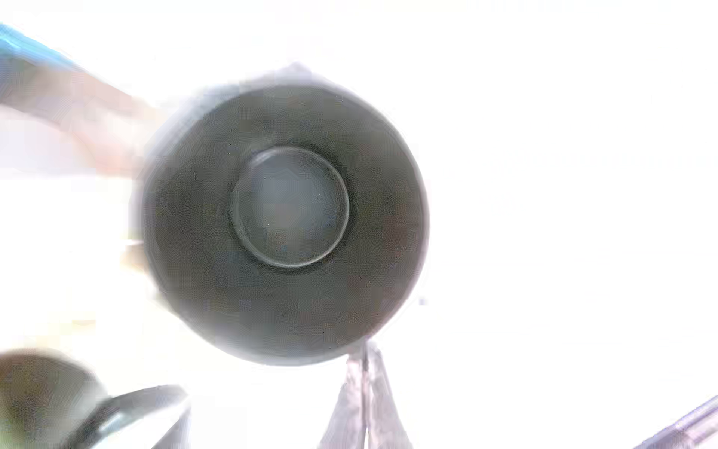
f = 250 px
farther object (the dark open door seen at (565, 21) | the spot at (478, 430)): can't see any dark open door
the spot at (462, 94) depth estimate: 18.9 centimetres
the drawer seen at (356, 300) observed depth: not visible
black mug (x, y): (287, 217)
